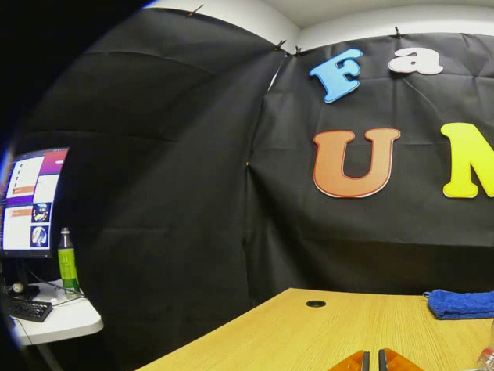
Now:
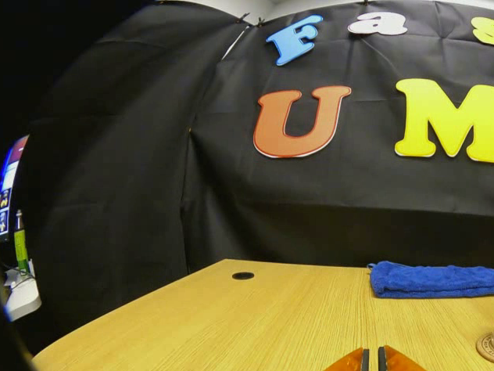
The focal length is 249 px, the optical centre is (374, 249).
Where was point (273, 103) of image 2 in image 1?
[329, 143]
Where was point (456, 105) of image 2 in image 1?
[493, 148]
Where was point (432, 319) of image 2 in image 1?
[486, 335]
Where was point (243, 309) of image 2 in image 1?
[333, 332]
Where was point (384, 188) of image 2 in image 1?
[436, 226]
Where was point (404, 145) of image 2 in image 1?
[451, 188]
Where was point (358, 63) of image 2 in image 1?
[403, 105]
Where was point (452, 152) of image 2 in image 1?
[491, 192]
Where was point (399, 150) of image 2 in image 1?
[447, 192]
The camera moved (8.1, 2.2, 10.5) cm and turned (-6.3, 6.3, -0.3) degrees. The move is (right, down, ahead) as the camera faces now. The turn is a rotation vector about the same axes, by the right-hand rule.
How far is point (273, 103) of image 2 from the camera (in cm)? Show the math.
Same point in image 1: (329, 143)
Lens distortion: too large to triangulate
Depth ~ 63.2 cm
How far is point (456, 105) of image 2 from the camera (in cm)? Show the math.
Same point in image 1: (493, 148)
Lens distortion: too large to triangulate
Depth ~ 58.3 cm
